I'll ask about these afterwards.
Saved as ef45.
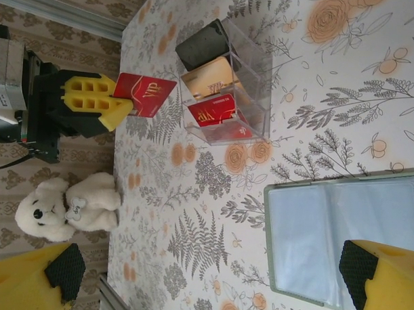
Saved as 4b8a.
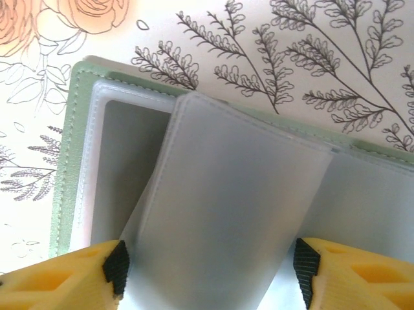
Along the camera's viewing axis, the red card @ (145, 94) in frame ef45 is 27.1 centimeters out.
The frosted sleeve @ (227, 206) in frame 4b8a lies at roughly 8.6 centimeters from the camera.
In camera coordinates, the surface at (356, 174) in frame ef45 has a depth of 20.9 centimeters.
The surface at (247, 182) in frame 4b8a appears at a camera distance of 8.4 centimeters.
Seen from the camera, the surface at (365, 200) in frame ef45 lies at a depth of 19.4 centimeters.
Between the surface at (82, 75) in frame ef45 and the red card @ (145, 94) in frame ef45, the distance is 6.4 centimeters.
